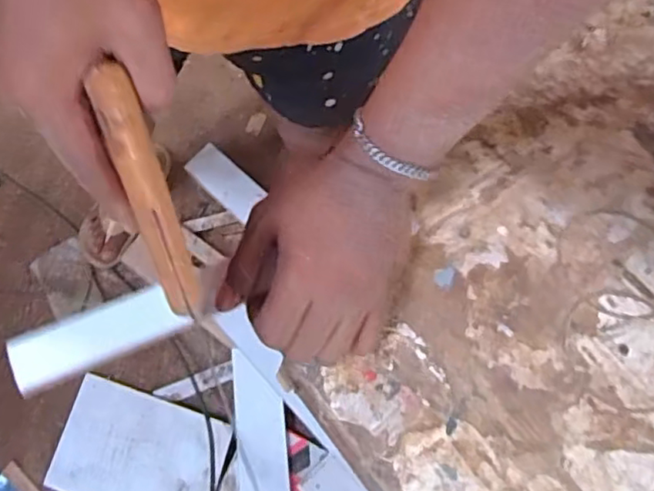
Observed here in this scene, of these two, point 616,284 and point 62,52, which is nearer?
point 62,52

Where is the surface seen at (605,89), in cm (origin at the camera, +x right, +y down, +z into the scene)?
(20.4, -12.2, 51.4)

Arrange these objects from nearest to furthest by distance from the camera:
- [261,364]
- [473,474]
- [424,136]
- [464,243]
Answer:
1. [424,136]
2. [473,474]
3. [464,243]
4. [261,364]

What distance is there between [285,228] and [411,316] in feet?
0.37

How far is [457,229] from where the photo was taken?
465 mm

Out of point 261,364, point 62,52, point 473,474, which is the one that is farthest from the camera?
point 261,364

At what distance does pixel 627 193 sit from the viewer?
49.1cm

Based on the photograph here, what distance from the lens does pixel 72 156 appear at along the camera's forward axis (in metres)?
0.27

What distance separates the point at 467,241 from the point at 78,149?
290 millimetres

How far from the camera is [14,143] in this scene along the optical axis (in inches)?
49.05

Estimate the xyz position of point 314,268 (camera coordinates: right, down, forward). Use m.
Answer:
(-0.010, 0.012, 0.377)

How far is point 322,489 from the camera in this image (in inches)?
42.42

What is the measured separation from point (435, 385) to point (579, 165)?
19.9 centimetres

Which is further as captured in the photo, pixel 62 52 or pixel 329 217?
pixel 329 217

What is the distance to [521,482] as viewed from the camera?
0.42 m

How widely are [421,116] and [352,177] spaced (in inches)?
2.28

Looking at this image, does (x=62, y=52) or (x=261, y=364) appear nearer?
(x=62, y=52)

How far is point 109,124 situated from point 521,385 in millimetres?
310

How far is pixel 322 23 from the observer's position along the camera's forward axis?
505 millimetres

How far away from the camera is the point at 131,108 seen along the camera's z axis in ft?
0.85

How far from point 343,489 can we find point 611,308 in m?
0.72

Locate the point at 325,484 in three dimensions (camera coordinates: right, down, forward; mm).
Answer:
(-15, 384, 1077)

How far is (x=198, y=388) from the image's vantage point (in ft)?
3.71
